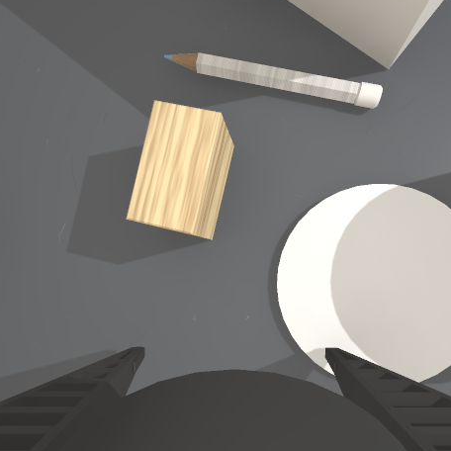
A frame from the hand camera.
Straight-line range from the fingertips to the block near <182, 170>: 82 mm.
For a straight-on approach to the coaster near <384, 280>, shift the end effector 67 mm to the right and 31 mm up.
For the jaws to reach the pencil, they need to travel 22 mm to the right, 123 mm up and 22 mm forward.
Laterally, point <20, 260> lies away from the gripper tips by 113 mm to the left.
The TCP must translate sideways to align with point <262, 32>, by 14 mm to the right.
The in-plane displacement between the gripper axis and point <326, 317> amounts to 42 mm to the right and 14 mm up.
